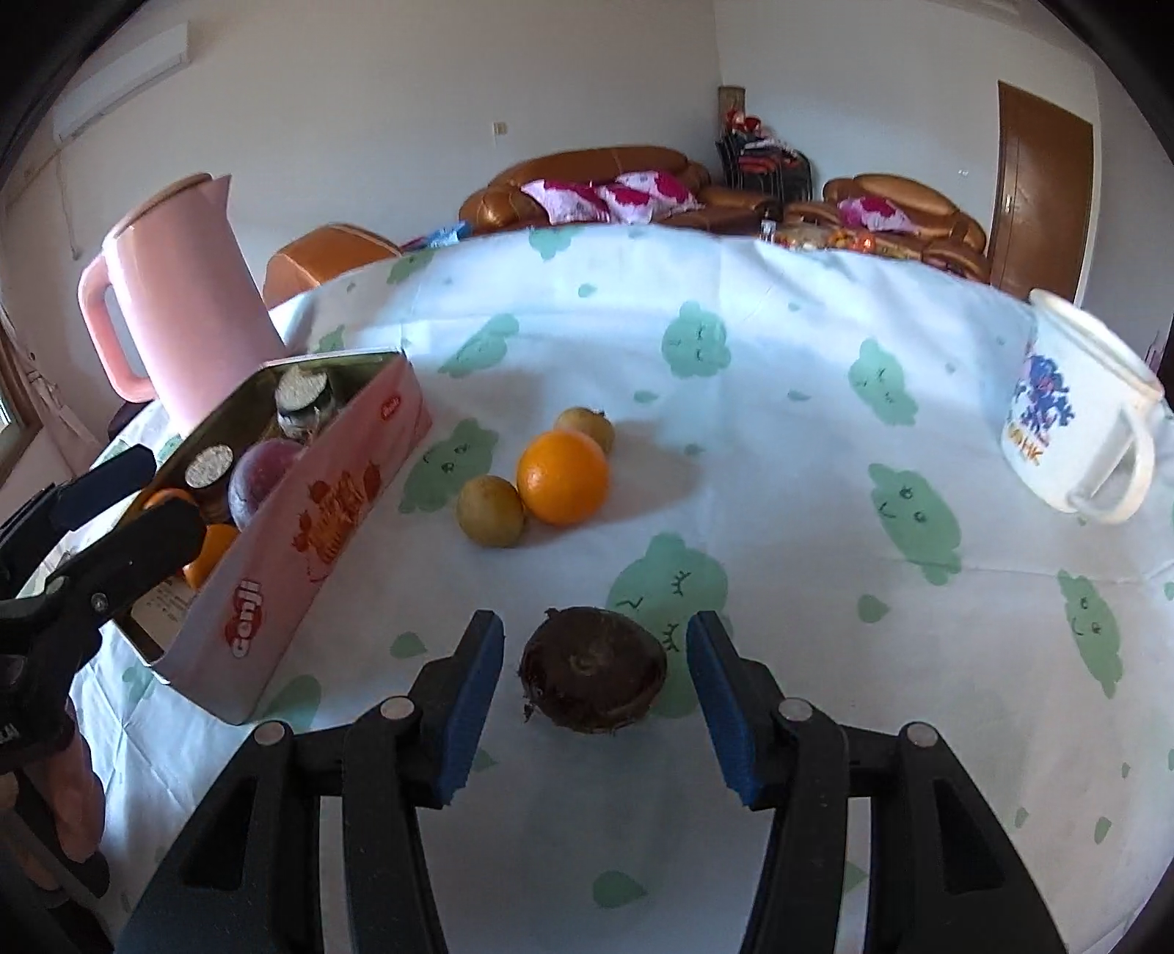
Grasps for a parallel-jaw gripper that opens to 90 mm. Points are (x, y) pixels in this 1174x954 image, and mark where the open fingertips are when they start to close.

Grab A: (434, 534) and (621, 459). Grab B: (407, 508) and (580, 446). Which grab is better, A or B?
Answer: A

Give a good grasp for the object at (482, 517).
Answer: [[437, 536], [617, 460]]

